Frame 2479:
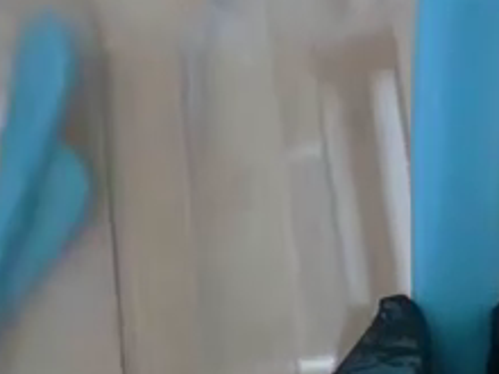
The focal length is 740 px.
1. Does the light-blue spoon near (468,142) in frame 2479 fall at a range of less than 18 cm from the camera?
Yes.
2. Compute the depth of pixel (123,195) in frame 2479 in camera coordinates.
About 18.5 cm.
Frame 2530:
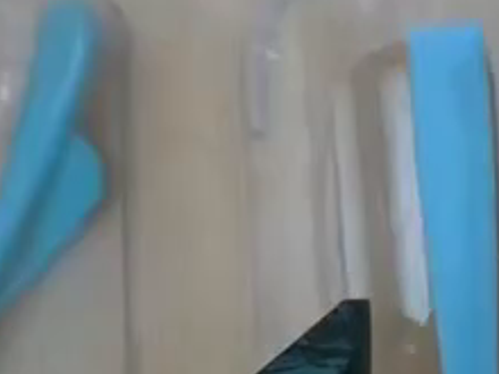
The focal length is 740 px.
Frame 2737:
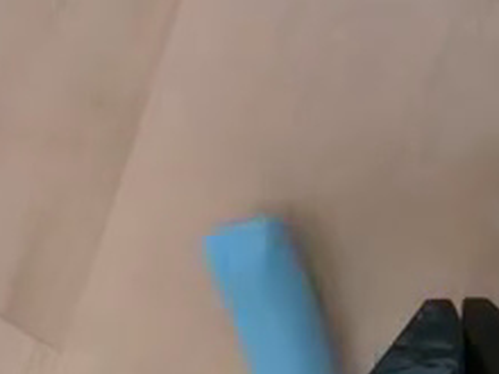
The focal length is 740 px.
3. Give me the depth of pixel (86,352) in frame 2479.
About 18.6 cm.
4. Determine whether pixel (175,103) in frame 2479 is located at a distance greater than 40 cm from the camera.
No.
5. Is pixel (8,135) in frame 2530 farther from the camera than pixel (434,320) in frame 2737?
Yes.
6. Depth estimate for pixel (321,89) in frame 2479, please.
About 16.7 cm.
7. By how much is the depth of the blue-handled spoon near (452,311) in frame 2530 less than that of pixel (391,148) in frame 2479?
2.2 cm.
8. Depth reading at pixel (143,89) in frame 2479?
About 18.5 cm.
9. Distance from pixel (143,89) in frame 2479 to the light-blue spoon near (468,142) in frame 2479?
About 10.9 cm.
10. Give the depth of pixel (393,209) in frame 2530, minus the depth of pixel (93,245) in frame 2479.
-3.5 cm.
